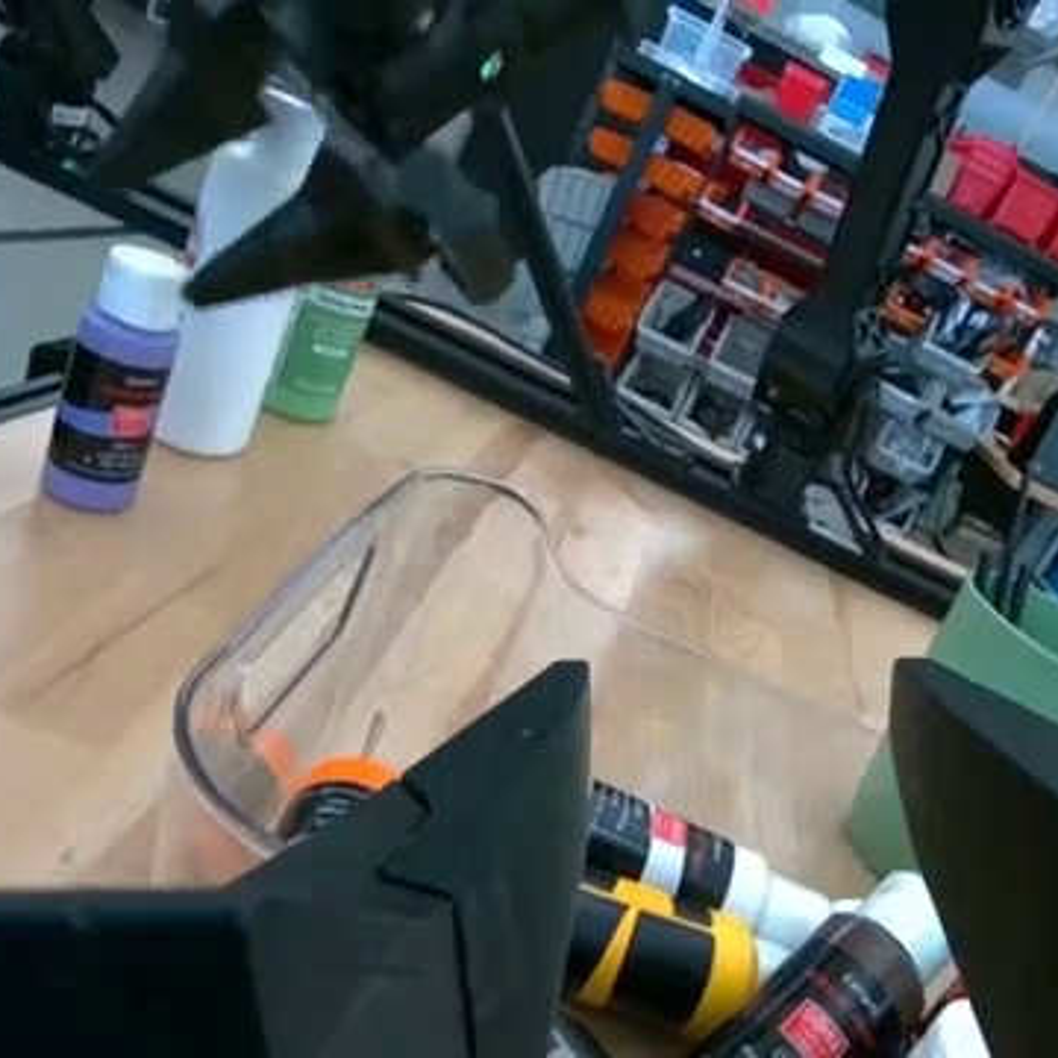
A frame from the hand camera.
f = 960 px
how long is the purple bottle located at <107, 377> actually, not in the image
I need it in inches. 4.1 in
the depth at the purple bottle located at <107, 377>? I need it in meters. 0.343 m
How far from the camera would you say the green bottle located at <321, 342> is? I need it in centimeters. 49.8 cm
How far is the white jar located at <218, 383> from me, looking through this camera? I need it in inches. 16.8 in
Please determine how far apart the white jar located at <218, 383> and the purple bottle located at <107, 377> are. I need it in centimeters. 8.3 cm
